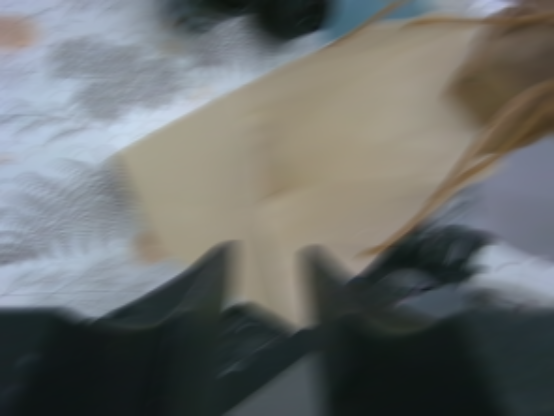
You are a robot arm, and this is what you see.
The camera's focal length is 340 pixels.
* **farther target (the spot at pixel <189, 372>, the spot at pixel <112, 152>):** the spot at pixel <112, 152>
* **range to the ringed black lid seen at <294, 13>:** 402 mm
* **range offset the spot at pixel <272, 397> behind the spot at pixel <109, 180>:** 131 mm
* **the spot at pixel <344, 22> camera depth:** 474 mm
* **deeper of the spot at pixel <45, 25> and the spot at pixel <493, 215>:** the spot at pixel <493, 215>
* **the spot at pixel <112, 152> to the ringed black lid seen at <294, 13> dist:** 266 mm
